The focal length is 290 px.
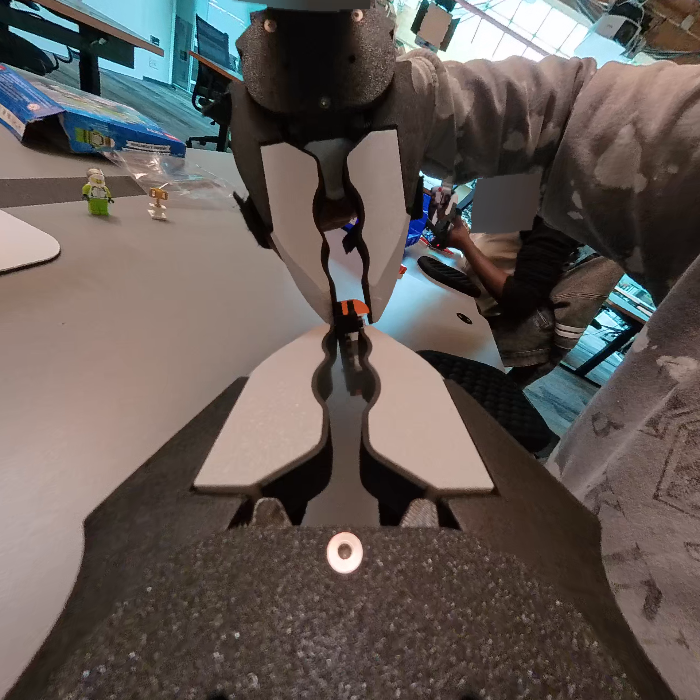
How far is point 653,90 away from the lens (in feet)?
0.735

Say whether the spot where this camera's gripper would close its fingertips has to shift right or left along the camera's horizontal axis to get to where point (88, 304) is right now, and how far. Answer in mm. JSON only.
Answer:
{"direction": "left", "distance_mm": 196}

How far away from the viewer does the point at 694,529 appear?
159 millimetres

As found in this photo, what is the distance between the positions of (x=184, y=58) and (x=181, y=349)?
283.87 inches

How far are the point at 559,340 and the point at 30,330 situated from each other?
0.985m

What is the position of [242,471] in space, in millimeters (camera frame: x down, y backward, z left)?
(27, -65, 24)

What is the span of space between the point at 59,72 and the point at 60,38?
260.7cm

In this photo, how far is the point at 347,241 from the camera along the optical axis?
206mm

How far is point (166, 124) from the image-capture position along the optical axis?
129.96 inches

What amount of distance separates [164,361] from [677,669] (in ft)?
1.125

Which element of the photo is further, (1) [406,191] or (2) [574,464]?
(2) [574,464]

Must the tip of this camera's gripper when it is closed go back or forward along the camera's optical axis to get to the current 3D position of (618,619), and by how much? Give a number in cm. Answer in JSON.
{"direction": "back", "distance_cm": 9.8}

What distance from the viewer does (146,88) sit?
4.219 m

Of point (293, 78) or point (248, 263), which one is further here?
point (248, 263)

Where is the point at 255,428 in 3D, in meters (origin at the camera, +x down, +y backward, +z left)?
(0.020, -0.076, 0.024)

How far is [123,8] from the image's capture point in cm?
382.1

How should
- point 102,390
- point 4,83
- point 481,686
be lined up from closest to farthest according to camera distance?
point 481,686 < point 102,390 < point 4,83

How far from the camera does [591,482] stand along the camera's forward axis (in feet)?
0.761

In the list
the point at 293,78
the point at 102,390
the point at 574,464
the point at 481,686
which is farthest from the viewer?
the point at 574,464

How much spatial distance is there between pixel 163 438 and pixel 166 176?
0.411m

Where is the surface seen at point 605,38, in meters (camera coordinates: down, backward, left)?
(-3.267, -3.084, -2.678)

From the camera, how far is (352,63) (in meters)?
0.136

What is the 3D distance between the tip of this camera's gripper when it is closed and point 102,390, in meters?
0.158

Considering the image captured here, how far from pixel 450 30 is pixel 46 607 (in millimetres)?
3535

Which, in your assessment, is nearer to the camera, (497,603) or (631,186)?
(497,603)

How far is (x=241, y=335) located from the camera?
268 millimetres

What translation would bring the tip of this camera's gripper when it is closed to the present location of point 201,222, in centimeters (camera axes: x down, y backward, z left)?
(-16.3, -25.3, 19.9)
